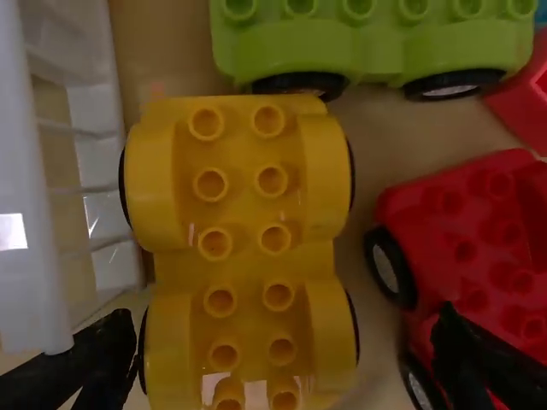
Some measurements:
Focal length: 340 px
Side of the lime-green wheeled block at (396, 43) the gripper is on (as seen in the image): left
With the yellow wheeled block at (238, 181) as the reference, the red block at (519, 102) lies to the right in the picture.
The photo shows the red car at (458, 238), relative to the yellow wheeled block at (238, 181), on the right.
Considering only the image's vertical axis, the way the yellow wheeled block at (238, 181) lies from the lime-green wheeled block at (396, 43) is down.
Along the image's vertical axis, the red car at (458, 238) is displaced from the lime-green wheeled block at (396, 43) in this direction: down.
